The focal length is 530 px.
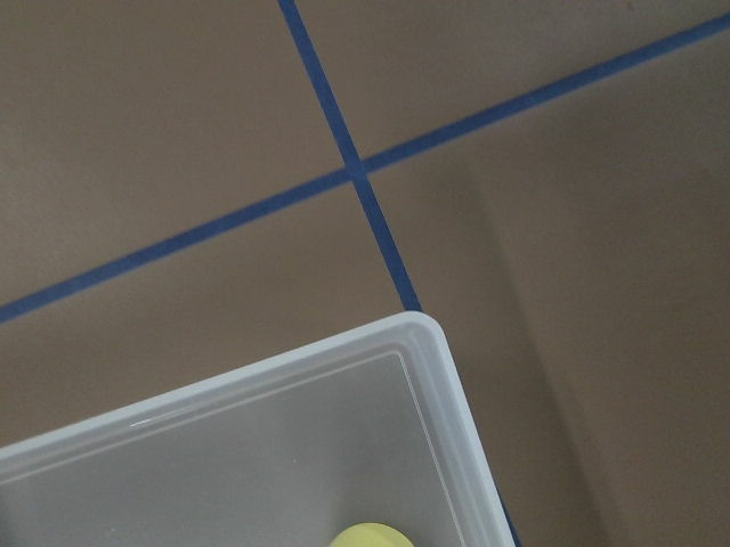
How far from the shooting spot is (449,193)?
333mm

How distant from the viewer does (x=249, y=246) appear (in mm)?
332

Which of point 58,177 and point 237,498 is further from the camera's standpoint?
point 58,177

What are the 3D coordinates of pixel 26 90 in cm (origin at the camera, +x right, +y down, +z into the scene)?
(-22.3, -12.2, 34.7)

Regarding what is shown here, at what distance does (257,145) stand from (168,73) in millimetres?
77

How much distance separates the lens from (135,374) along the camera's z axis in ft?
1.066

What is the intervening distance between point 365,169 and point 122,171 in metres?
0.155

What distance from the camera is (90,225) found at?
1.102ft

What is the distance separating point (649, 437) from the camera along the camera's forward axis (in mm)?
313

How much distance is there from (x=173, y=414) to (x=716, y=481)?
1.062 feet

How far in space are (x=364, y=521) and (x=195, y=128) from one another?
0.264m

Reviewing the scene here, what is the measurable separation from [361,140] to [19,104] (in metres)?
0.225

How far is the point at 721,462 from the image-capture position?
31.0 cm

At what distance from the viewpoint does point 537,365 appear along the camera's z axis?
319 mm

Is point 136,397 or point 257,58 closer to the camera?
point 136,397

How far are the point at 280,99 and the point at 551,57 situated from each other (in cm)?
17.7

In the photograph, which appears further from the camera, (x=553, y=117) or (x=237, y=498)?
(x=553, y=117)

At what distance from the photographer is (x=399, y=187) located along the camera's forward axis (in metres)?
0.334

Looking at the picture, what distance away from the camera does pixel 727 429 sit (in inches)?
12.30

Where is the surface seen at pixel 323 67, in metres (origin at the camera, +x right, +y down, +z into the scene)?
(-0.027, -0.135, 0.344)

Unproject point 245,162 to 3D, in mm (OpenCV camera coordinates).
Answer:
(-76, -73, 338)
